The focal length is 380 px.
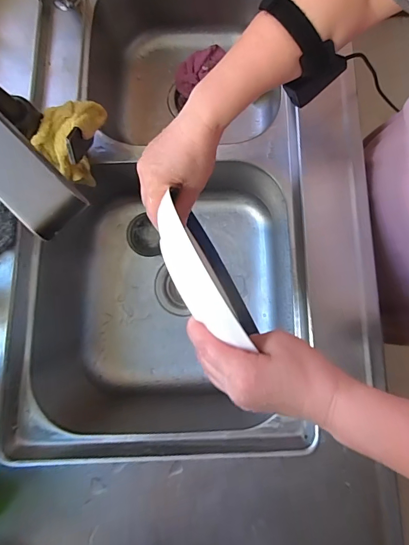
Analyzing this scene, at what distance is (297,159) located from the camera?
0.522 m

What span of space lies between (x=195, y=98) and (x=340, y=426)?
31.6 cm

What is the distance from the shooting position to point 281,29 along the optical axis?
29.7 centimetres

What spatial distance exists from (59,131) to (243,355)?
12.94 inches

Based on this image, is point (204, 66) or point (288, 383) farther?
point (204, 66)

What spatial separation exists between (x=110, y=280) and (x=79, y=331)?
0.098 meters

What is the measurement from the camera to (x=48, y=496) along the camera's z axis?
52.7 centimetres

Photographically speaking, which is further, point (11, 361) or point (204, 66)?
point (204, 66)

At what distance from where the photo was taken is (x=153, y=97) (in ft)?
2.300

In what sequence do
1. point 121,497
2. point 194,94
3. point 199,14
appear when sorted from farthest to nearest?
point 199,14 > point 121,497 > point 194,94

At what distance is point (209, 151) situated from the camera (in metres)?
0.369

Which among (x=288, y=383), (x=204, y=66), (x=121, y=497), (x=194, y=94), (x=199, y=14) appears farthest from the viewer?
(x=204, y=66)

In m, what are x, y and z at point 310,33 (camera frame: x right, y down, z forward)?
(0.097, -0.219, 0.297)

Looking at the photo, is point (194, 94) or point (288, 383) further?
point (194, 94)

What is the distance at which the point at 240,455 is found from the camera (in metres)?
0.510

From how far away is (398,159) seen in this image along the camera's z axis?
1.271 ft

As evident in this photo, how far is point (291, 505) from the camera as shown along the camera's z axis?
506mm

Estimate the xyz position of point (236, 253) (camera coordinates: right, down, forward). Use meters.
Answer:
(0.065, -0.049, 0.704)

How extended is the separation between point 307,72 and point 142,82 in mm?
452

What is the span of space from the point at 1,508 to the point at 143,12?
2.405 ft

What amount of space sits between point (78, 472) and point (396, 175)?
51.0cm

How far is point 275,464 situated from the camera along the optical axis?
504 mm

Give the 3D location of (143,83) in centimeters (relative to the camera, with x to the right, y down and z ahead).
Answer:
(-11.6, -37.6, 69.2)
